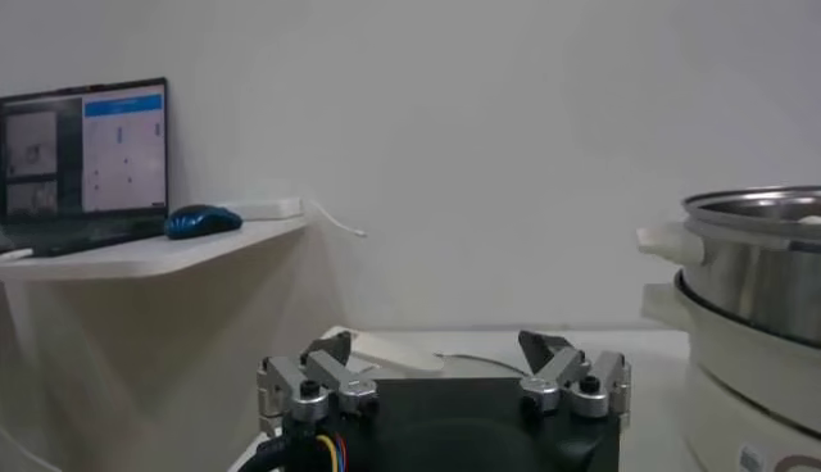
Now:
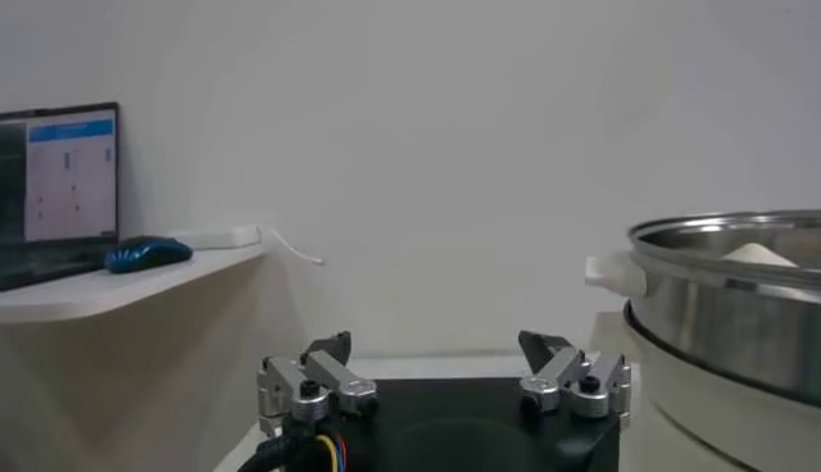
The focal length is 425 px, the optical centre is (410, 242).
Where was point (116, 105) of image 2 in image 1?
[164, 81]
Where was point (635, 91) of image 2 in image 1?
[687, 63]
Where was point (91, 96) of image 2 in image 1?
[142, 72]
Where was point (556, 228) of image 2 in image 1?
[597, 204]
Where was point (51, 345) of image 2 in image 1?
[107, 310]
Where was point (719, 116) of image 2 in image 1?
[777, 87]
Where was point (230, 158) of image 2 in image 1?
[273, 132]
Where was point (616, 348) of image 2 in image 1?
[666, 317]
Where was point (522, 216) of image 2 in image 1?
[563, 191]
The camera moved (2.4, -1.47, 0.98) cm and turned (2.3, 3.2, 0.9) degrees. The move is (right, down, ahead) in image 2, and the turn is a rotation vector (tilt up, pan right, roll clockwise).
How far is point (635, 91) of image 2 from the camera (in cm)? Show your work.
In image 1: (687, 63)
Lens distortion: small
Without the rotation = (687, 63) rotated by (-2.3, -3.2, -0.9) degrees = (648, 84)
Parallax in x = 648 - 635 = 13 px
Pixels from centre = 648 - 410 = 238 px
Depth = (focal length × move right - pixels from centre × move ahead) / parallax = (425 × 2.4 - 238 × 0.98) / 13 = (1020 - 233.24) / 13 = 786.76 / 13 = 60.5 cm
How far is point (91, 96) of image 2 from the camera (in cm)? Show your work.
In image 1: (142, 72)
Lens distortion: small
Without the rotation = (142, 72) rotated by (-2.3, -3.2, -0.9) degrees = (109, 90)
Parallax in x = 109 - 91 = 18 px
Pixels from centre = 109 - 410 = -301 px
Depth = (focal length × move right - pixels from centre × move ahead) / parallax = (425 × 2.4 - (-301) × 0.98) / 18 = (1020 - (-294.98)) / 18 = 1314.98 / 18 = 73.1 cm
